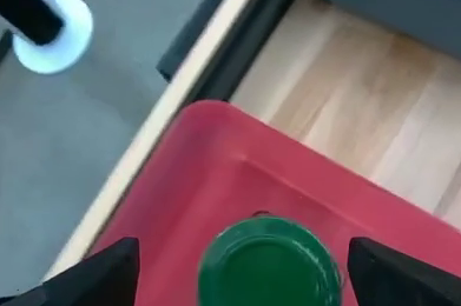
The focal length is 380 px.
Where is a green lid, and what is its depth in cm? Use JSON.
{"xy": [269, 294], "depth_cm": 11.6}
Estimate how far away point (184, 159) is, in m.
0.192
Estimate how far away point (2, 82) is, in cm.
134.2
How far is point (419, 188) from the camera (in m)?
0.215
